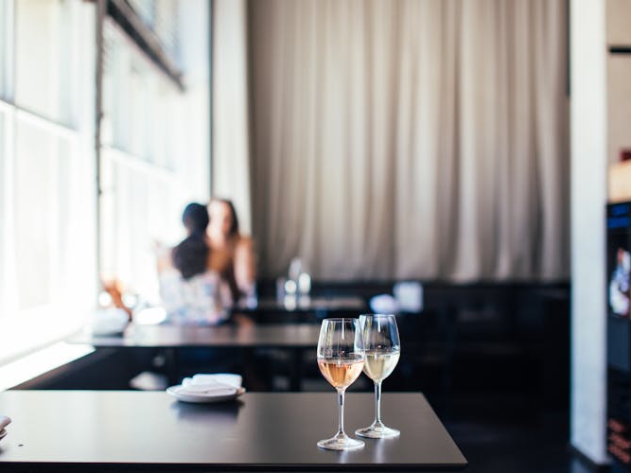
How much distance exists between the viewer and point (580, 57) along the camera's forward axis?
157 inches

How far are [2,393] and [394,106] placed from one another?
5.09 meters

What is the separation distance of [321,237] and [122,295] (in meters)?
3.33

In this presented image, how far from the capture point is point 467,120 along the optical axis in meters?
6.36

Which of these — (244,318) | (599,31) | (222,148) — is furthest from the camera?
(222,148)

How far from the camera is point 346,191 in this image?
6429mm

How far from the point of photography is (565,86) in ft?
20.8

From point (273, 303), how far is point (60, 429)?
139 inches

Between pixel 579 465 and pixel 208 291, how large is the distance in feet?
7.25

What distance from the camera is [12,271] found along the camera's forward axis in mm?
2741

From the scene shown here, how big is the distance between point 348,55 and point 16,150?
415 cm

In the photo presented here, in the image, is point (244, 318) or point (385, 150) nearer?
point (244, 318)

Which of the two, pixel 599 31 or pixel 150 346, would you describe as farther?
pixel 599 31

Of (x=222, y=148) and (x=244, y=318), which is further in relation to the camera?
(x=222, y=148)

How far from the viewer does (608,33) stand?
367cm

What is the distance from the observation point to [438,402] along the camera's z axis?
5.58 metres

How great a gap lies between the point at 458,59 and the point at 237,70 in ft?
6.46

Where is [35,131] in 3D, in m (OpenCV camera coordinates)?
(-1.20, -0.45, 3.07)

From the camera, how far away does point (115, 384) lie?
3078 millimetres

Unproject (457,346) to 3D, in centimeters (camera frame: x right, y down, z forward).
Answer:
(116, 90, 591)

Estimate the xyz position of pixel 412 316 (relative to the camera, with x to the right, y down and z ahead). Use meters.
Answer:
(0.64, 0.52, 4.71)

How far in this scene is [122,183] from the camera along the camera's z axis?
434cm

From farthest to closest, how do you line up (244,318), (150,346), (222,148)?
(222,148), (244,318), (150,346)
